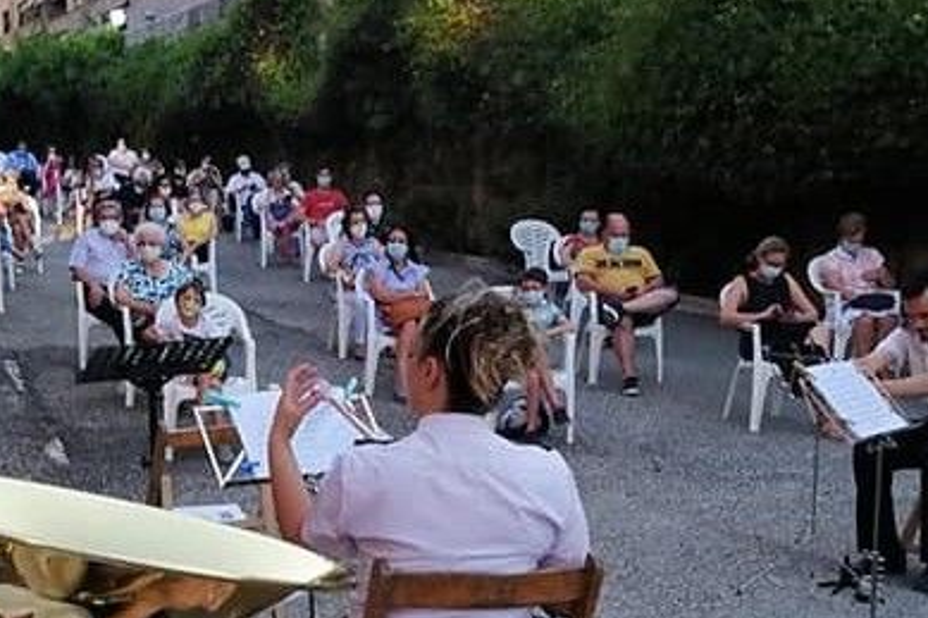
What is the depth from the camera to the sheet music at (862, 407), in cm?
593.4
